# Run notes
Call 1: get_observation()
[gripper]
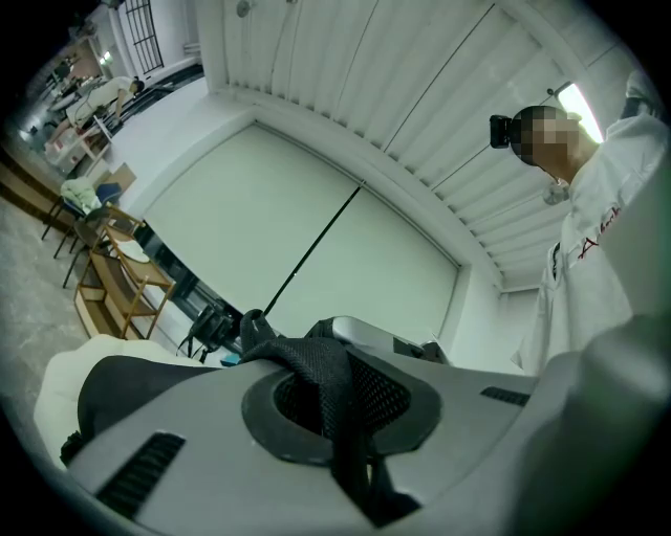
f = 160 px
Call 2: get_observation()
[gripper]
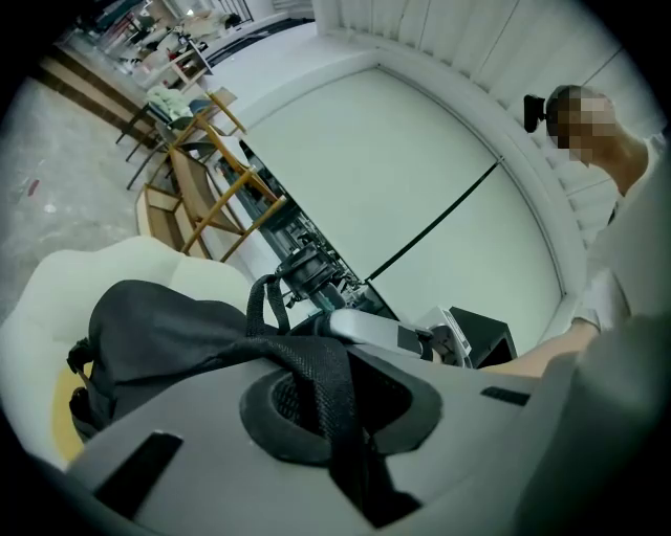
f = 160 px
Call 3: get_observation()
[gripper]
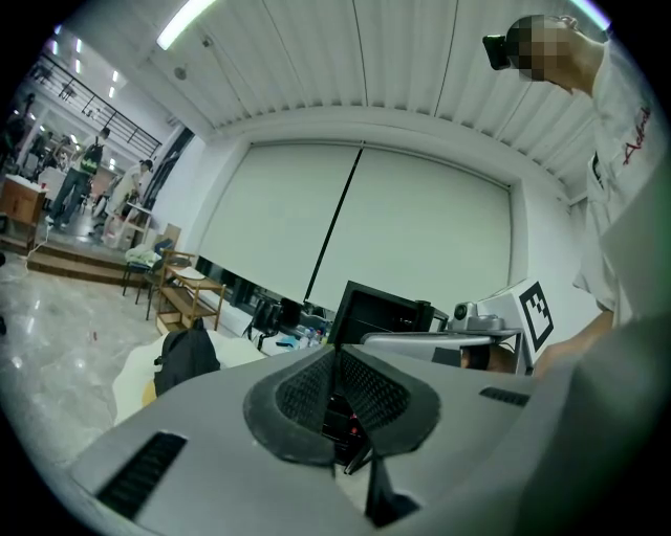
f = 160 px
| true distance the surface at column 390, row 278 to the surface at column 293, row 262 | 88 centimetres |
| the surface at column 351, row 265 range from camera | 133 centimetres |
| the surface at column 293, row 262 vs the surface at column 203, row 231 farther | The surface at column 203, row 231 |
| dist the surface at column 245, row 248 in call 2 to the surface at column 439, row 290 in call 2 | 128 centimetres |
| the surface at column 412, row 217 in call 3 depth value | 130 centimetres |
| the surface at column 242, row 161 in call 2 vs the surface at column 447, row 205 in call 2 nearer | The surface at column 242, row 161 in call 2 |
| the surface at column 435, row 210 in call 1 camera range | 165 centimetres |
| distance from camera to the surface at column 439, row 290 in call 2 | 96 centimetres |
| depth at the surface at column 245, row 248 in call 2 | 88 centimetres |
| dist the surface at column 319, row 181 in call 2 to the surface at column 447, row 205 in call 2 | 94 centimetres |
